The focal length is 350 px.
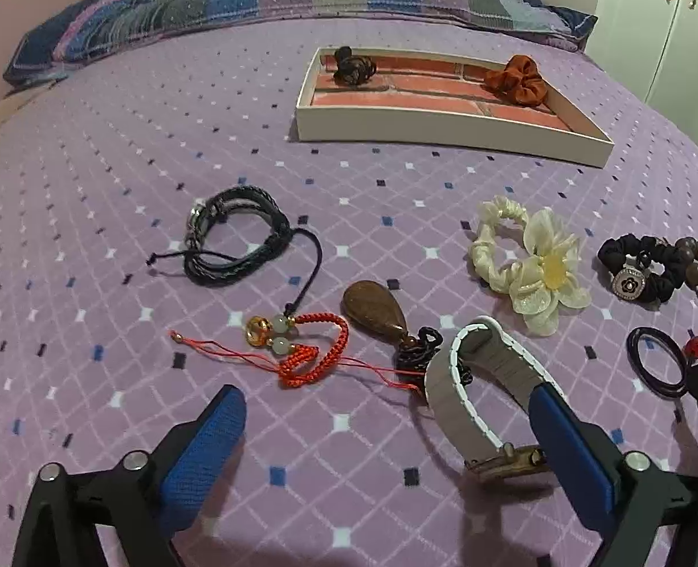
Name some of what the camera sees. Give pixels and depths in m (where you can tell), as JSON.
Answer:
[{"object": "striped pillow", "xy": [294, 1], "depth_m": 0.786}, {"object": "black cord bracelet", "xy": [237, 241]}, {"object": "white watch", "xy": [482, 383], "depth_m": 0.148}, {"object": "brown pendant", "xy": [374, 309], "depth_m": 0.166}, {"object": "red cord bracelet", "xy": [300, 349]}]

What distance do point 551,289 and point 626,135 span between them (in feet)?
1.471

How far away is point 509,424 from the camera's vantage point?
13.4 cm

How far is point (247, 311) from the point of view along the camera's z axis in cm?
17.2

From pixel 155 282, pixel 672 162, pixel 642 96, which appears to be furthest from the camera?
pixel 642 96

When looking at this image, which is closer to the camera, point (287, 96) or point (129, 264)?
point (129, 264)

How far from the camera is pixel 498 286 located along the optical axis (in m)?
0.180

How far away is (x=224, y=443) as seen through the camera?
0.094 metres

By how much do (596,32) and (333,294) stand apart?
4.600 ft

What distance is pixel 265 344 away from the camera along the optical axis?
0.161 meters

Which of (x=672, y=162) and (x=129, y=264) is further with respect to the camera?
(x=672, y=162)

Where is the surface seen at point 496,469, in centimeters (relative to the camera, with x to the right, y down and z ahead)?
(5.0, 6.5, 10.2)

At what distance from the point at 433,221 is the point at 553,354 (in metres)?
0.115

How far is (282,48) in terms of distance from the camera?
0.533 meters

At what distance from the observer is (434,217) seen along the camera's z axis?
0.228 metres

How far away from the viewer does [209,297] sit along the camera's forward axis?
17.7cm

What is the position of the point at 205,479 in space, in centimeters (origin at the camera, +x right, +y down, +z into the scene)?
(-3.9, 5.1, 7.8)

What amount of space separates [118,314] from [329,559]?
161mm
